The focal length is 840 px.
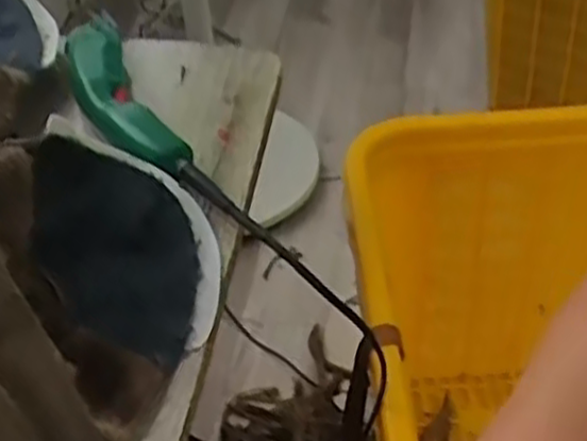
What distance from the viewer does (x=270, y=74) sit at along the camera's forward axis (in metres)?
0.769

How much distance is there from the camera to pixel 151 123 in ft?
2.184

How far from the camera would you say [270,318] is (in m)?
1.239

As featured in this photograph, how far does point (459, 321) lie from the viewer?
3.514ft

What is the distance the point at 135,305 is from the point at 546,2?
3.160 ft

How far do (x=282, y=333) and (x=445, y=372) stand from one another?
0.243m

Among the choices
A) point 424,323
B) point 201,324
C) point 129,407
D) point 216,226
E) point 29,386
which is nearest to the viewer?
point 29,386

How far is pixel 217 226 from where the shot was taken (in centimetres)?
61.6

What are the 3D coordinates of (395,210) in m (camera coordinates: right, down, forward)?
(0.116, -0.011, 0.957)

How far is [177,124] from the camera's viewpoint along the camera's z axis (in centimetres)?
74.3

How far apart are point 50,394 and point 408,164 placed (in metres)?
0.569

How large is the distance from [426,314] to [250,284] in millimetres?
315

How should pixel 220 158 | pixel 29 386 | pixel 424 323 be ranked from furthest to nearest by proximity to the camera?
pixel 424 323
pixel 220 158
pixel 29 386

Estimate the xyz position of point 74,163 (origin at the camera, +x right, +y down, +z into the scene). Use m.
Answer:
(-0.140, -0.037, 0.539)

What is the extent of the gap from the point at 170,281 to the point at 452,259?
503 mm

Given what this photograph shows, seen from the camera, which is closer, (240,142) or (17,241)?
(17,241)

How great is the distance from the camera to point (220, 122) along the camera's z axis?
0.721 metres

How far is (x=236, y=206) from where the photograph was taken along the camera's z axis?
0.613m

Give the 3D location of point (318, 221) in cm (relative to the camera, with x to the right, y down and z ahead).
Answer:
(4.5, 0.2, 151.9)

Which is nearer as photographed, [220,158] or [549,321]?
[220,158]

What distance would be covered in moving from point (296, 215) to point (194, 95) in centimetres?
78.5

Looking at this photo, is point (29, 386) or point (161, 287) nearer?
point (29, 386)

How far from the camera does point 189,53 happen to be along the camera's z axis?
31.56 inches
